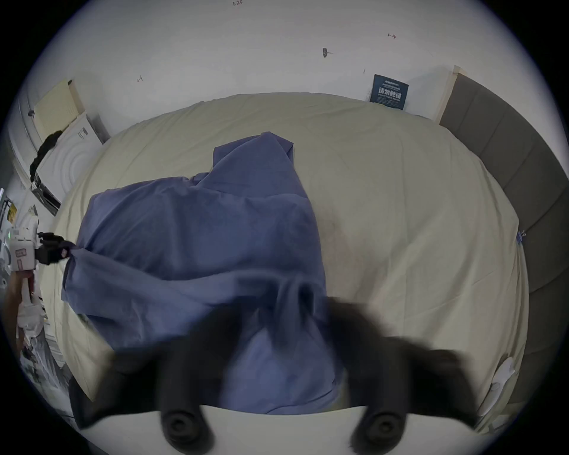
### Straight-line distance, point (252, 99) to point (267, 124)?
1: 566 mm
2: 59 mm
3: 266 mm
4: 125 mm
3

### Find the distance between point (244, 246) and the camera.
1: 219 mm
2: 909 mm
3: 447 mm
1

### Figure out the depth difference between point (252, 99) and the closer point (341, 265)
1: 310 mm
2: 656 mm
1

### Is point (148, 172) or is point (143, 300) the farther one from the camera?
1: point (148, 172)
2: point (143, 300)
1

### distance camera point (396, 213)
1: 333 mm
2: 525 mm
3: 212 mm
3

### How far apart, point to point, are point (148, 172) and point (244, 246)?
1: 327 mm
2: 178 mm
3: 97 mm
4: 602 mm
1

